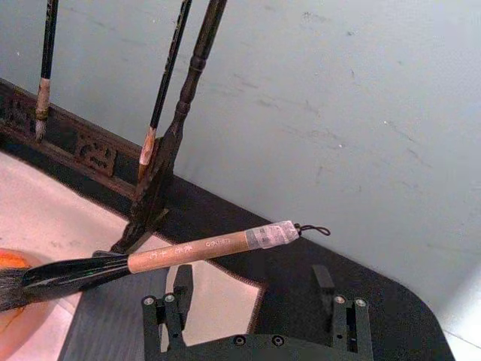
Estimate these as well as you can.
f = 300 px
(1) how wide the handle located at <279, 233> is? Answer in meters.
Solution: 0.013 m
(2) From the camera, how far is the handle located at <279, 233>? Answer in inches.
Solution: 7.5 in
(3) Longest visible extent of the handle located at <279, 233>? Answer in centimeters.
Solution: 11.3 cm
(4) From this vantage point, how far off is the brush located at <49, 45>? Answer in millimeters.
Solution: 268 mm
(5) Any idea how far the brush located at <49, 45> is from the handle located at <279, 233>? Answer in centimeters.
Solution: 26.6 cm
